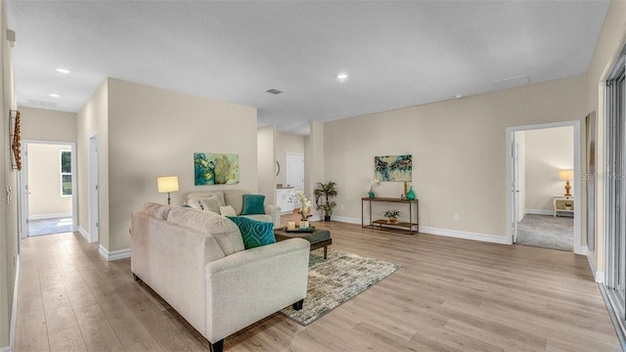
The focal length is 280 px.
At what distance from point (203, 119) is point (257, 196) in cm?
170

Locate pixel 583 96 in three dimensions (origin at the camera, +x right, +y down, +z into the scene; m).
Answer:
(4.00, -1.18, 4.19)

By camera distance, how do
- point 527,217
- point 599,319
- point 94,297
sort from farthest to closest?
point 527,217 > point 94,297 > point 599,319

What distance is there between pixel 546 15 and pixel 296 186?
7.87 metres

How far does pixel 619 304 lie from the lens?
96.3 inches

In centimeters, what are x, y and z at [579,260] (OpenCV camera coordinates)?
(371, 118, 395)

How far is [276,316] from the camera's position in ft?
8.17

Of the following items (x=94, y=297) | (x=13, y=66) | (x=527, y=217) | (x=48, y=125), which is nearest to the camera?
(x=94, y=297)

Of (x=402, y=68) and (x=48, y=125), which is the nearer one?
(x=402, y=68)

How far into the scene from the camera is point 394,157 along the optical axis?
6.32 meters

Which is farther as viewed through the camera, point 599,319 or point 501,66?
point 501,66

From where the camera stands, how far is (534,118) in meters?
4.61

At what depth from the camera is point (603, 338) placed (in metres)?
2.12

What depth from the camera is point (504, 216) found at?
489 centimetres

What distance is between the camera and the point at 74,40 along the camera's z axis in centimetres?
300

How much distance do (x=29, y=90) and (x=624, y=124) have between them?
299 inches

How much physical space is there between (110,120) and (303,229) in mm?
3204

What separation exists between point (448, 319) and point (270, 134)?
21.1 ft

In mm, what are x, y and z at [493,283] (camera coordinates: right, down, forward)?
(2032, 1206, 3191)

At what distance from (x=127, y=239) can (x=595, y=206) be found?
6.18 metres

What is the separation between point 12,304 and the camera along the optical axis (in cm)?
236

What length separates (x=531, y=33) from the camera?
2.92 meters

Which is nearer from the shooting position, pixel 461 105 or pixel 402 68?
pixel 402 68
